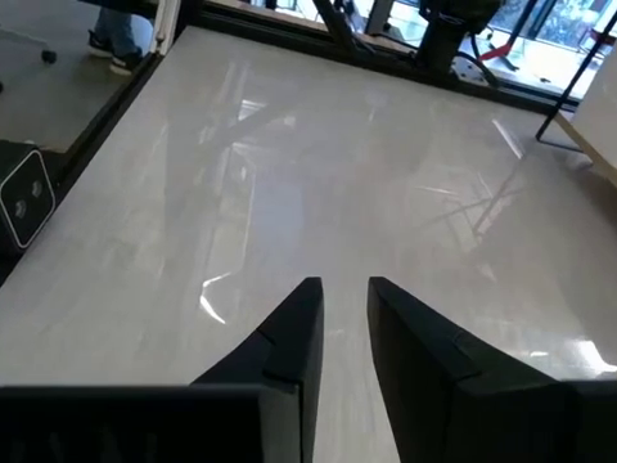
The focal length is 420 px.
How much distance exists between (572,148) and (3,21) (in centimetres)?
272.8

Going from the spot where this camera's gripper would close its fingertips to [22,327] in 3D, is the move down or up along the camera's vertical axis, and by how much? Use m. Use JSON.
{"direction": "down", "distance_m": 0.030}

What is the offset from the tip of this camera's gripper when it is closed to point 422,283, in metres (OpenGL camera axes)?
(0.070, -0.019, -0.193)

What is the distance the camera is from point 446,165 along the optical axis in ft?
1.45

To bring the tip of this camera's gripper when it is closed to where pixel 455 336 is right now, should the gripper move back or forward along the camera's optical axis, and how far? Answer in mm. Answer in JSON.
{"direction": "back", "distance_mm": 35}

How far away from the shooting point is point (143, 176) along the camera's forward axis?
0.31m

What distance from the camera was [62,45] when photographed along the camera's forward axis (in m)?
2.17

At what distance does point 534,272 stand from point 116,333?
31.3 cm

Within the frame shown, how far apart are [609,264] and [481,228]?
0.12 m

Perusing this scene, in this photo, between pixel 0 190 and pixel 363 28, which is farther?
pixel 363 28

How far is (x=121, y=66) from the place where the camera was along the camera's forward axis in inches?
85.29

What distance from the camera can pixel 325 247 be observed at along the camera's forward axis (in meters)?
0.31

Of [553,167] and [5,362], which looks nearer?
[5,362]

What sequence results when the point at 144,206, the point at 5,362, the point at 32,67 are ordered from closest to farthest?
the point at 5,362 → the point at 144,206 → the point at 32,67

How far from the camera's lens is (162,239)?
27.4cm

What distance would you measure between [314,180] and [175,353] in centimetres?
19.4

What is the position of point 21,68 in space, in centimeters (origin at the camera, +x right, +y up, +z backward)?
(-133.3, 75.5, -194.4)

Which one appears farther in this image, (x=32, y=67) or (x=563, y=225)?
(x=32, y=67)

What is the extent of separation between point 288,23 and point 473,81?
0.28 meters

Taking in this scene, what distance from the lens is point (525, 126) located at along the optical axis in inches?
22.72

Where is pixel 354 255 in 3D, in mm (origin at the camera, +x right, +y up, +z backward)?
(34, -17, -307)

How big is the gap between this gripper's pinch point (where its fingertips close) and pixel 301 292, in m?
0.02

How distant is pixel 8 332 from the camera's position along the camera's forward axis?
8.13 inches

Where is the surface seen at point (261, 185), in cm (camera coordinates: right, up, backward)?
(-3.8, 3.7, -34.1)

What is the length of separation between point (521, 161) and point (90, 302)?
47.4 centimetres

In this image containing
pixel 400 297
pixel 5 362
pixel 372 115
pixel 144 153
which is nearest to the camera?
pixel 400 297

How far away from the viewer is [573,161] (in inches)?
20.88
